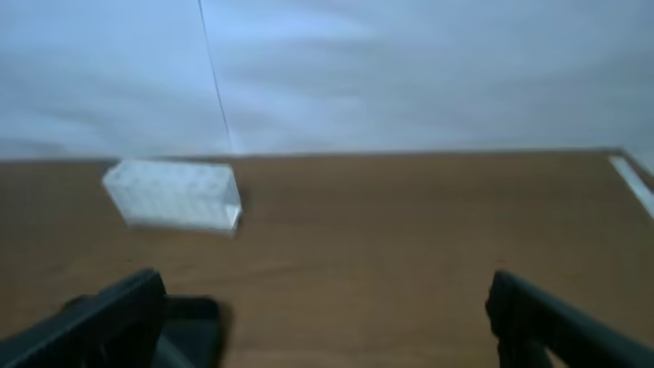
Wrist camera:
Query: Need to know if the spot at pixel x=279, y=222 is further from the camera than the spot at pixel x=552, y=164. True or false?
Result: False.
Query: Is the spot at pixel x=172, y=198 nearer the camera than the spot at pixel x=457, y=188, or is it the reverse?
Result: spot at pixel x=172, y=198
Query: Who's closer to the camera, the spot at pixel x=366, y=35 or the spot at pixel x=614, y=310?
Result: spot at pixel x=614, y=310
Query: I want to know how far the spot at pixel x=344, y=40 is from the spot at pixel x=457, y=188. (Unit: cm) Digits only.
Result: 31.3
